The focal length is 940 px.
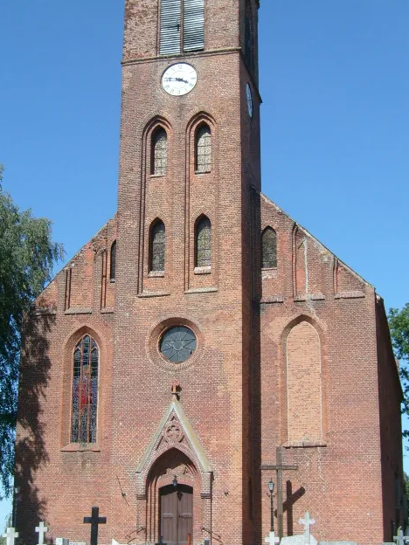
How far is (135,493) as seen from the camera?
27.8m

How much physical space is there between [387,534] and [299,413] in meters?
4.32

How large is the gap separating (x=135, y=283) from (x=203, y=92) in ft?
22.1

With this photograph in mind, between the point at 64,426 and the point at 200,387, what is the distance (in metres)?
4.84

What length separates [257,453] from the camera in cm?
2871

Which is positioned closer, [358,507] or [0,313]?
[358,507]

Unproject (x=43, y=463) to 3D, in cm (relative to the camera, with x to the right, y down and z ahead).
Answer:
(-505, 598, 2974)

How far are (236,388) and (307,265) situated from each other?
461 cm

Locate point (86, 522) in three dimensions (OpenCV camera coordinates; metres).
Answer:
(-2.95, 6.24, 23.71)

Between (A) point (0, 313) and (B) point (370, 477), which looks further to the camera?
(A) point (0, 313)

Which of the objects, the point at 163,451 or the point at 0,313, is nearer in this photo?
the point at 163,451

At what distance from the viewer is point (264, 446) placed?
28.7 metres

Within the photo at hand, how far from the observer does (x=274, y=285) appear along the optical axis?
98.2 feet

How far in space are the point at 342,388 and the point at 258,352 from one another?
9.41 feet

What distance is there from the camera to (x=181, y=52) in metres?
31.6

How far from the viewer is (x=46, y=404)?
30.3m

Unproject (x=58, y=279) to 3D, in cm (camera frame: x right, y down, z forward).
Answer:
(-486, 24, 3134)

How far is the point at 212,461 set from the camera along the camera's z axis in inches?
1087

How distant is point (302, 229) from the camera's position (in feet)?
98.6

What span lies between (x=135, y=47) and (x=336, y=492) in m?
16.0

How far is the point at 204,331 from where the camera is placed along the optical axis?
28900mm
